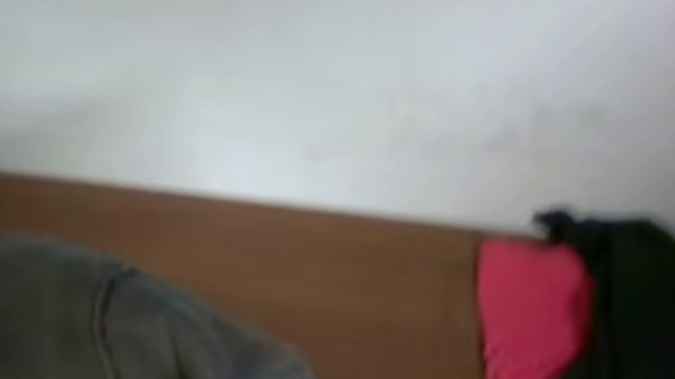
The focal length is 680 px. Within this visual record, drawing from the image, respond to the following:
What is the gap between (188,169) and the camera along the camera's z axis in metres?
0.85

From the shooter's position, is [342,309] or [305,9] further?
[342,309]

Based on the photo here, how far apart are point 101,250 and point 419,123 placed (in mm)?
408

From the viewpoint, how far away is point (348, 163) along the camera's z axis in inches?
31.98

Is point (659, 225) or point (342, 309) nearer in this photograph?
point (342, 309)

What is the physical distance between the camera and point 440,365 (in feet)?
2.40

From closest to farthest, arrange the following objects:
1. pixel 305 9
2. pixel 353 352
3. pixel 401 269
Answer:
pixel 305 9 → pixel 353 352 → pixel 401 269

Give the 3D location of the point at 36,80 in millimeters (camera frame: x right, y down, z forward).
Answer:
(-362, -133, 766)

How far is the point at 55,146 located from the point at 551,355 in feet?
2.09

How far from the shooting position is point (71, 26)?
70.4cm

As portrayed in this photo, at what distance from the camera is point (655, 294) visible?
2.499 ft

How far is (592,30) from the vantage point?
660mm

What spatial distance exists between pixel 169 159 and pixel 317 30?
278 mm

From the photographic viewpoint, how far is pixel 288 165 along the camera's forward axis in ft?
2.71

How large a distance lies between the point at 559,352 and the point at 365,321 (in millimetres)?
194

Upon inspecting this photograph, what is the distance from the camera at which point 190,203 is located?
0.87 metres

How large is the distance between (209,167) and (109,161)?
0.455ft

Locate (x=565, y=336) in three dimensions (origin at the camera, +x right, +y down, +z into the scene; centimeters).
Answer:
(22.9, 15.1, 75.2)

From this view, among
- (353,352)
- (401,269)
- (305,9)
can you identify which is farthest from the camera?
(401,269)

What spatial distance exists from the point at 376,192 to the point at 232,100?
21.0 centimetres

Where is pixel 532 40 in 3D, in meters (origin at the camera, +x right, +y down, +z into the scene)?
(0.177, -0.139, 0.672)

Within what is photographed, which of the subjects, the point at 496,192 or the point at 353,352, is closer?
the point at 353,352

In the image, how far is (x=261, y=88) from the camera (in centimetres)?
74.3
